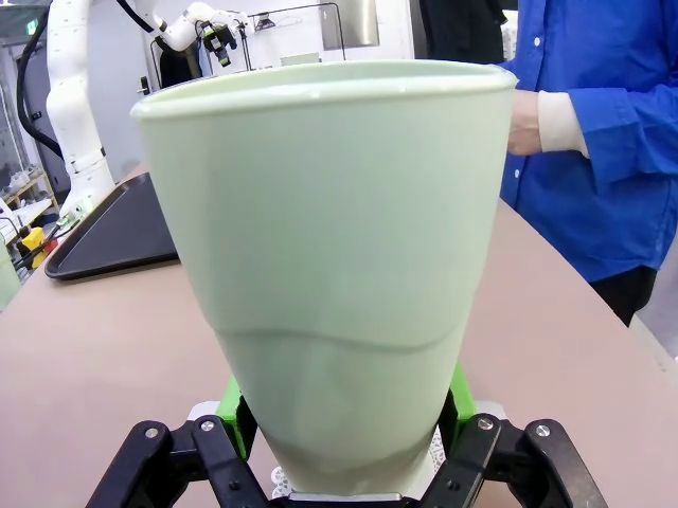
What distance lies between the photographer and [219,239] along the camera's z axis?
6.1 cm

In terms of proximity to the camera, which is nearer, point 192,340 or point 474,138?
point 474,138

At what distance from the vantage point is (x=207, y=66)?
341.0 cm

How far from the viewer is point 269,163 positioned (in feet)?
0.167

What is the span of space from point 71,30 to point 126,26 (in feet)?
11.616

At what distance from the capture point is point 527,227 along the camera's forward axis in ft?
1.107

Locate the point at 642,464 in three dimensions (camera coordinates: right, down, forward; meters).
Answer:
(0.153, 0.102, 0.131)

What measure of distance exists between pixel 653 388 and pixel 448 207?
21.7 centimetres

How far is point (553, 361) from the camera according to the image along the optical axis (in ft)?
0.666

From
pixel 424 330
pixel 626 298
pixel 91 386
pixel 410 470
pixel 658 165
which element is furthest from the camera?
pixel 626 298

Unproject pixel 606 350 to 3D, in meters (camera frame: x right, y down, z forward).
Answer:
(0.169, 0.056, 0.200)

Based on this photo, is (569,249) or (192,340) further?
(569,249)

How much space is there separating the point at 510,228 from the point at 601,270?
23.9 centimetres

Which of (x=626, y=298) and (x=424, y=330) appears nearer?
(x=424, y=330)

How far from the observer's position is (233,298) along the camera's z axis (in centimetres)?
6.9

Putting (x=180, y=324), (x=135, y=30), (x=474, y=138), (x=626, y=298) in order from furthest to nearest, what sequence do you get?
1. (x=135, y=30)
2. (x=626, y=298)
3. (x=180, y=324)
4. (x=474, y=138)

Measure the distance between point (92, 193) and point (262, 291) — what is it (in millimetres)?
962

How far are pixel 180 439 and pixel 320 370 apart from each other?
0.169 feet

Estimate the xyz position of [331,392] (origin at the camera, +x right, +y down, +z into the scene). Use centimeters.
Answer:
(-0.2, 2.9, 8.2)

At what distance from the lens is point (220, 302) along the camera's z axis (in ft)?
0.234

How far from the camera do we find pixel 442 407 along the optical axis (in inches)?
4.62

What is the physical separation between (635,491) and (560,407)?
67mm

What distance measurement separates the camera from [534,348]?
21.4 cm
